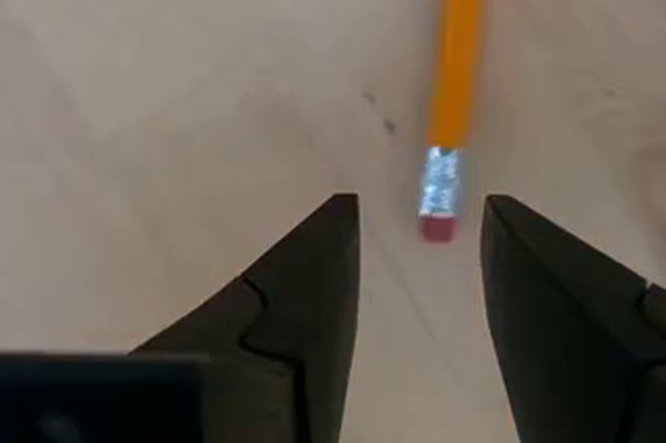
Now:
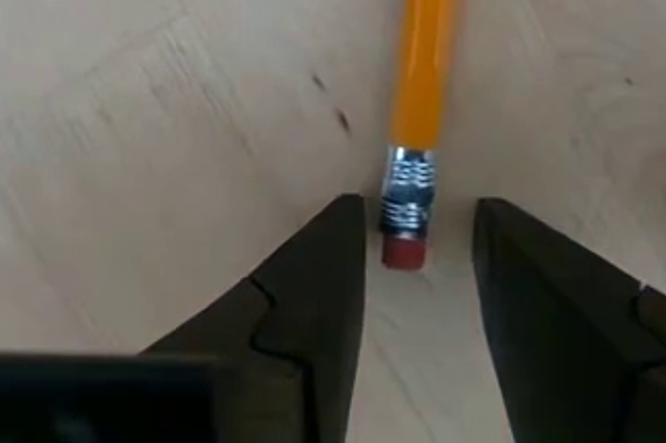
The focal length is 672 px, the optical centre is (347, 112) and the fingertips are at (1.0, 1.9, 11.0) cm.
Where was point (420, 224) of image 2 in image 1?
[451, 206]
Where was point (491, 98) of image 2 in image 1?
[507, 108]
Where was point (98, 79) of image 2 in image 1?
[200, 94]
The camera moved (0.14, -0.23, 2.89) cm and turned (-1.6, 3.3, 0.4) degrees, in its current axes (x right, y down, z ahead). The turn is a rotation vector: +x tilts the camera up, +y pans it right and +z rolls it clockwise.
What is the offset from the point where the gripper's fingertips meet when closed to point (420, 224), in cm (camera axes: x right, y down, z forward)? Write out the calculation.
Same point in image 1: (451, 206)
Lens distortion: small
Without the rotation = (451, 206) rotated by (1.6, -3.3, -0.4) degrees = (412, 186)
Disparity in y = 186 - 224 = -38 px
Pixels from centre = 186 - 112 = 74 px
Depth = (focal length * move down - pixels from centre * move ahead) / disparity = (672 * (-0.23) - 74 * 2.89) / (-38) = (-154.56 - 213.86) / (-38) = -368.42 / (-38) = 9.7 cm
Right of the camera = (x - centre x) * depth / focal length = (420 - 347) * 9.7 / 672 = 1.1 cm
Down from the camera = (y - centre y) * depth / focal length = (224 - 112) * 9.7 / 672 = 1.6 cm
Offset = (right, down, depth) - fingertips = (1.1, 1.6, 9.7) - (1.0, 1.9, 11.0) = (0.1, -0.3, -1.3) cm
Would closing now pinch that exact spot? yes
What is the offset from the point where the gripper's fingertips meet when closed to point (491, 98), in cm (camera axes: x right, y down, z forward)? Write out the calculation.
Same point in image 1: (507, 108)
Lens distortion: small
Without the rotation = (507, 108) rotated by (1.6, -3.3, -0.4) degrees = (467, 88)
Disparity in x = 467 - 491 = -24 px
Pixels from centre = 467 - 347 = 120 px
Depth = (focal length * move right - pixels from centre * move ahead) / disparity = (672 * 0.14 - 120 * 2.89) / (-24) = (94.08 - 346.8) / (-24) = -252.72 / (-24) = 10.5 cm
Right of the camera = (x - centre x) * depth / focal length = (491 - 347) * 10.5 / 672 = 2.2 cm
Down from the camera = (y - centre y) * depth / focal length = (98 - 112) * 10.5 / 672 = -0.2 cm
Offset = (right, down, depth) - fingertips = (2.2, -0.2, 10.5) - (1.0, 1.9, 11.0) = (1.2, -2.1, -0.5) cm
Would closing now pinch that exact spot? no
